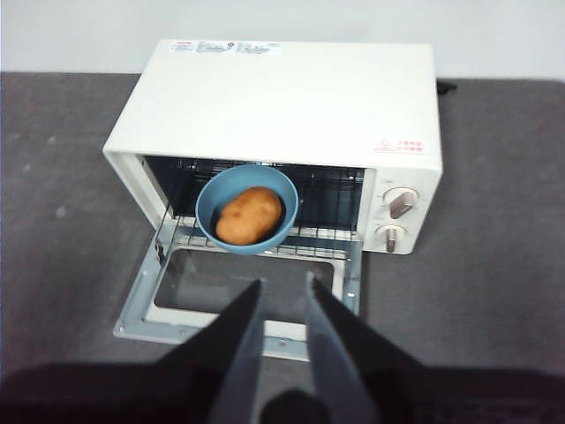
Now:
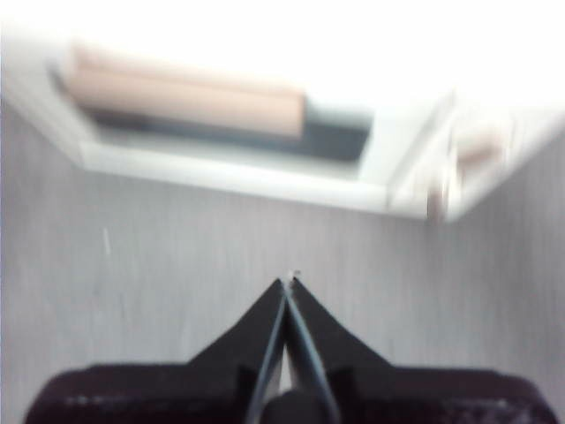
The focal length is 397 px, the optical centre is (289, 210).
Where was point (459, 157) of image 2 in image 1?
[390, 209]
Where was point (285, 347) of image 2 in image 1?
on the gripper
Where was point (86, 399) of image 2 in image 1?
on the gripper
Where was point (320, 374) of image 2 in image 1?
on the gripper
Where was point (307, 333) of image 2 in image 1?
on the gripper
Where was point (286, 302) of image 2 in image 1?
on the gripper
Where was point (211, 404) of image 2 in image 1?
on the gripper
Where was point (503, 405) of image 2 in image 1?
on the gripper
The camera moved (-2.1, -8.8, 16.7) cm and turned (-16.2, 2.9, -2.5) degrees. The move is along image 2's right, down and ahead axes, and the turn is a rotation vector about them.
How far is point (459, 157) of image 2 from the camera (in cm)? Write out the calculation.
Same point in image 1: (390, 209)
Lens distortion: small
Without the rotation = (390, 209) rotated by (16.2, -2.9, 2.5) degrees = (375, 99)
Shift in x = 375 − 459 = -84 px
Pixels from centre = 375 − 289 = 86 px
Depth = (focal length × move right − pixels from centre × move ahead) / shift = (397 × (-2.1) − 86 × 16.7) / (-84) = (-833.7 − 1436.2) / (-84) = -2269.9 / (-84) = 27.0 cm
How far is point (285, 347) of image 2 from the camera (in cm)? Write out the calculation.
Same point in image 1: it moves with the camera, so can't triangulate
Depth by eye ≈ 12.2 cm
